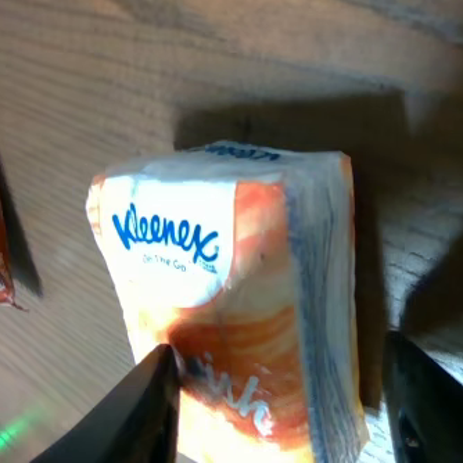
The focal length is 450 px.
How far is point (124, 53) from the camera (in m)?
0.12
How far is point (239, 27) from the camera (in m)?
0.10
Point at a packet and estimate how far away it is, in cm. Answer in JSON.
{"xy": [221, 219], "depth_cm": 7.7}
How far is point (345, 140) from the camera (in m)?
0.09
